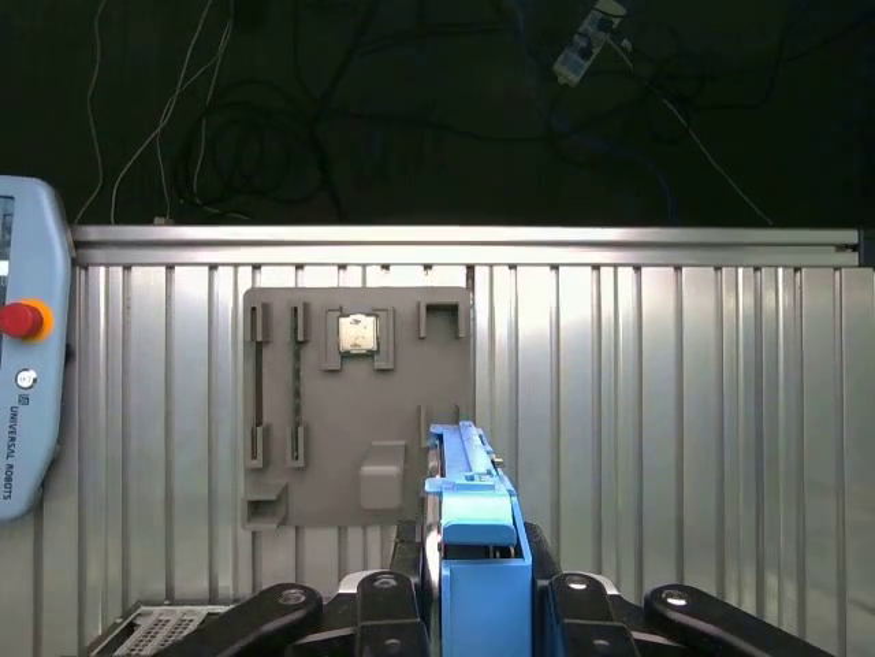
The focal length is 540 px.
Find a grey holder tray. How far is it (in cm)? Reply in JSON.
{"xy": [353, 368], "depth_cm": 49.2}
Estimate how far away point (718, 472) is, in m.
0.513
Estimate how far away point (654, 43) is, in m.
1.359
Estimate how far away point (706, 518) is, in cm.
51.2
